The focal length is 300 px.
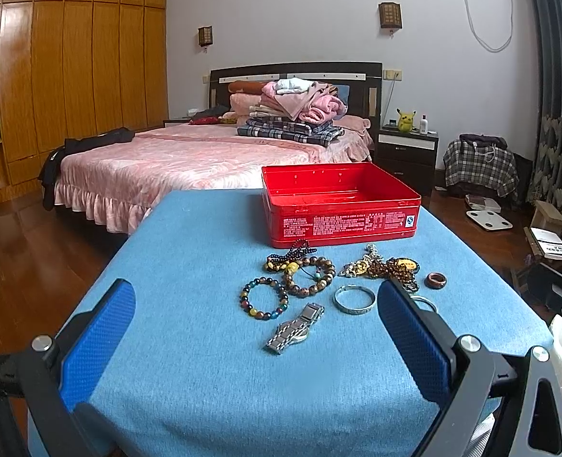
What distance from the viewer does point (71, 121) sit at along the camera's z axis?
94.11 inches

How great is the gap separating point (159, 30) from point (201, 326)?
13.274ft

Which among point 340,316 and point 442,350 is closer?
point 442,350

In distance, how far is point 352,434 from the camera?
0.186 m

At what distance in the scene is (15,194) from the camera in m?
2.021

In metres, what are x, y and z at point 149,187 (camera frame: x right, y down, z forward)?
(-0.462, -0.140, 0.966)

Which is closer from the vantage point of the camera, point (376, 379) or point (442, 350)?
point (442, 350)

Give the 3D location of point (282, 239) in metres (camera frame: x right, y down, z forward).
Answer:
(0.002, 0.015, 0.422)

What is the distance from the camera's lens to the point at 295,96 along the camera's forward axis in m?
1.494

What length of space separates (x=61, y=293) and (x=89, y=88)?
8.320 feet

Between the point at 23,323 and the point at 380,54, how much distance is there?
302.2 centimetres

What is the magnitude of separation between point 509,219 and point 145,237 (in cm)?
221.9

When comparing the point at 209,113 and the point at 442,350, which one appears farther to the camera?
the point at 209,113

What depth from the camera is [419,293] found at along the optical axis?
1.077 ft

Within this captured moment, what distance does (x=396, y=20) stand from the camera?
1.882 m

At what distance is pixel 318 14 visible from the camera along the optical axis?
2.208 meters

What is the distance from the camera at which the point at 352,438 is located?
186 millimetres
